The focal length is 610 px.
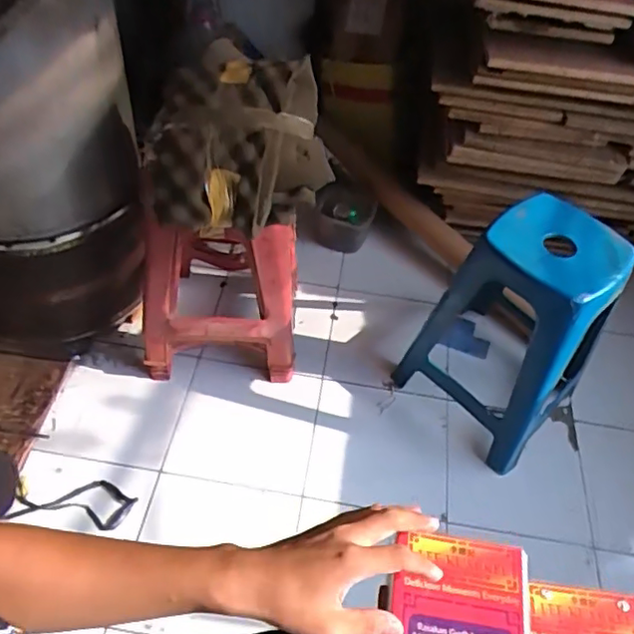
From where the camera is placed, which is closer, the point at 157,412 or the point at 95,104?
the point at 95,104

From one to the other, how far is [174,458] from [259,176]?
739mm

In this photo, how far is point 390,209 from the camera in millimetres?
1935

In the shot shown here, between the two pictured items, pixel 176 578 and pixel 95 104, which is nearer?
pixel 176 578

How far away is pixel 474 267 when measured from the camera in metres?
1.333

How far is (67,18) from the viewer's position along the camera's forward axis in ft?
3.547

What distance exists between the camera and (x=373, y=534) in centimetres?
49.0

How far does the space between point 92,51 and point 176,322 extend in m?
0.584

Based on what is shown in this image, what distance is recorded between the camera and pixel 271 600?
1.473 feet

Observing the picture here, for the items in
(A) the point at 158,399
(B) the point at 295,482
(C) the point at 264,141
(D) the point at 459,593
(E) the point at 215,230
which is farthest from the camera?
(A) the point at 158,399

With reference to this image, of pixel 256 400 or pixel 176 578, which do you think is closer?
pixel 176 578

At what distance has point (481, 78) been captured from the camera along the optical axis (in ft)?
5.012

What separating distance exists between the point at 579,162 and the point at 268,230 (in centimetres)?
92.8

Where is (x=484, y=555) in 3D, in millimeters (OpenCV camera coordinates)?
(146, 208, 529)

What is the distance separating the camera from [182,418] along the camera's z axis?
1.505 metres

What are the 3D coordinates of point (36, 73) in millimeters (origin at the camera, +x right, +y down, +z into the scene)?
(-521, -452, 1125)

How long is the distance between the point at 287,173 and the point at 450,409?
771 mm

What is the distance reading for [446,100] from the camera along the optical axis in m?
1.617

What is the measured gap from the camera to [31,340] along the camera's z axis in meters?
1.586

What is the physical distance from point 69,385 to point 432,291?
3.466ft

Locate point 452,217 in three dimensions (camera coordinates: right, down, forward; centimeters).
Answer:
(43.6, -32.0, 195.9)

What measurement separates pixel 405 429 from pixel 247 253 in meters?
0.630

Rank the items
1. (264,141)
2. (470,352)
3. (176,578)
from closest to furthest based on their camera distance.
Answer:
(176,578) → (264,141) → (470,352)
